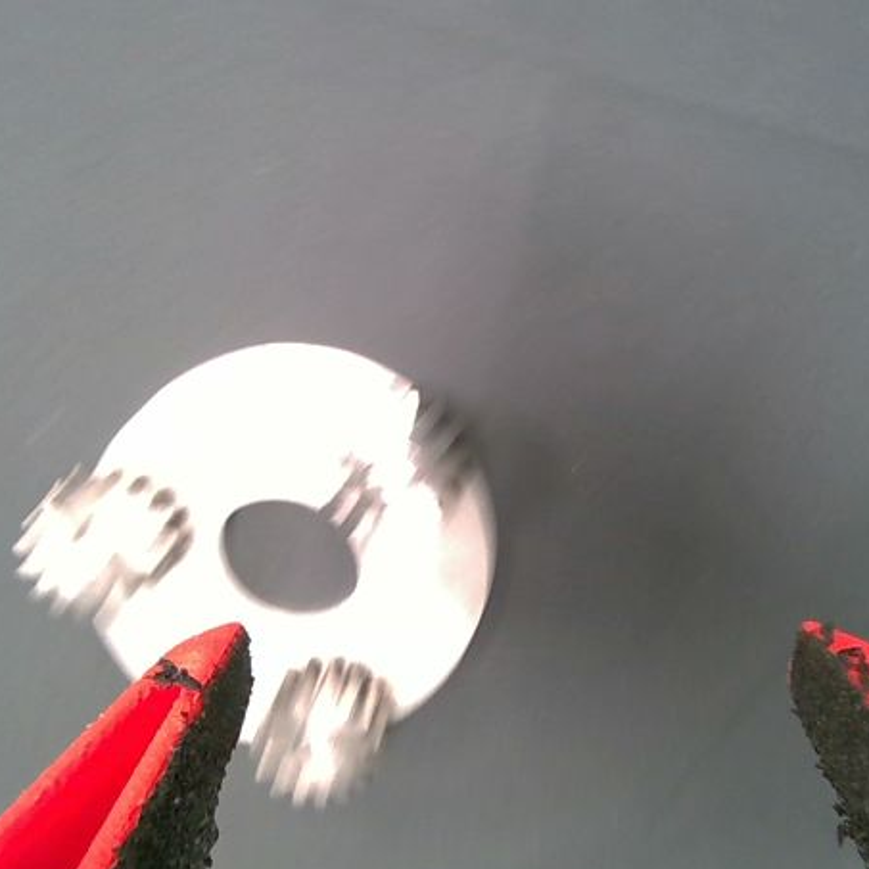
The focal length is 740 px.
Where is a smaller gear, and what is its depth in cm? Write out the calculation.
Position in the image: (106, 536)
Endpoints: (56, 484), (138, 590)
Span in pixels = √((138 - 56)² + (590 - 484)²) = 134 px
Actual span ≈ 4.2 cm
Depth = focal length × actual span / span in pixels = 740 × 4.2 / 134 = 23.2 cm
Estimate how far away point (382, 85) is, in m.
0.217
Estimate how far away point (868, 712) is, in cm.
8.1
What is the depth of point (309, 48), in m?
0.214
